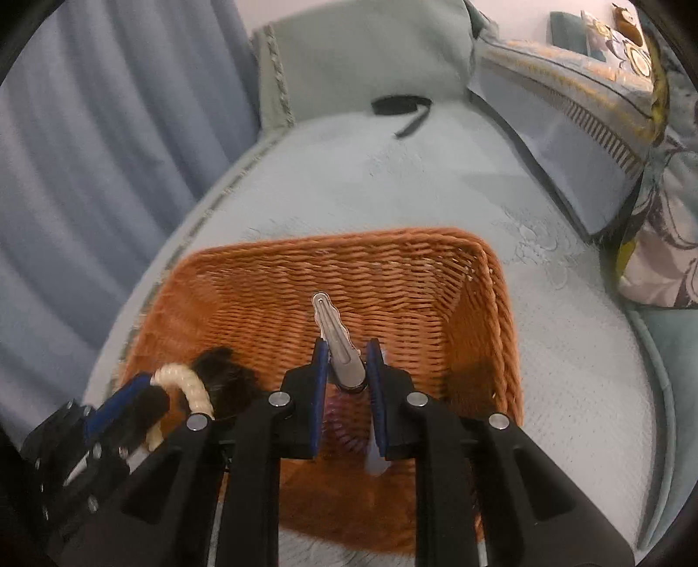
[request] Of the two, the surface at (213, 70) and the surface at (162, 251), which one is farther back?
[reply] the surface at (213, 70)
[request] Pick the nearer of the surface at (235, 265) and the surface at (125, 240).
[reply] the surface at (235, 265)
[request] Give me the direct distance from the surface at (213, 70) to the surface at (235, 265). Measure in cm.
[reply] ~89.1cm
